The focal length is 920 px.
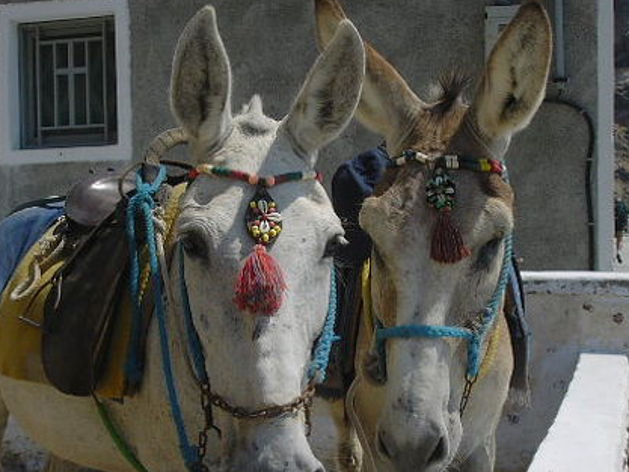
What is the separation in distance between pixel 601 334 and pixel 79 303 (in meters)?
2.98

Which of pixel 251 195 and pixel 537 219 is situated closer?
pixel 251 195

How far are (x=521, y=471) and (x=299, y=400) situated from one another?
10.6 ft

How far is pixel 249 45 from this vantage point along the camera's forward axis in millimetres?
8205

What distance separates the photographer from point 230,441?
2223 mm

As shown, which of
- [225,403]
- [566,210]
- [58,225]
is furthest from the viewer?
[566,210]

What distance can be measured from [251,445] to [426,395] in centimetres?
55

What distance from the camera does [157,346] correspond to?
2.72 m

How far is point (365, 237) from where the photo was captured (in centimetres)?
366

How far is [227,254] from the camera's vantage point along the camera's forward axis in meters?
2.27

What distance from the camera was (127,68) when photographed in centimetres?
846

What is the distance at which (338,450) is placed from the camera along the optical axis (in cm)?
444

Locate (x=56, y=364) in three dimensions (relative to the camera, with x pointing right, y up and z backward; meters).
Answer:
(-0.84, -0.42, -2.94)

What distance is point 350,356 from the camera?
3.44 m

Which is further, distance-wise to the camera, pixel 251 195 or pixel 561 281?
pixel 561 281

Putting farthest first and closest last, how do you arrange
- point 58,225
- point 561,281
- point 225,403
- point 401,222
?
point 561,281, point 58,225, point 401,222, point 225,403

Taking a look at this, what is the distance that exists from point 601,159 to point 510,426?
3132 millimetres

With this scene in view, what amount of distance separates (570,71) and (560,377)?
136 inches

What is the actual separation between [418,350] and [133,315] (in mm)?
895

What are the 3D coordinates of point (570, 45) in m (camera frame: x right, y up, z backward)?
(2.06, 1.52, -7.61)

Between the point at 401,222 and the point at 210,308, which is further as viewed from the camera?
the point at 401,222

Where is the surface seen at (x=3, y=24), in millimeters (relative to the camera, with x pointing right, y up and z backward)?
(-2967, 2017, -8753)

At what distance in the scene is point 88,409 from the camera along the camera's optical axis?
3.16 meters
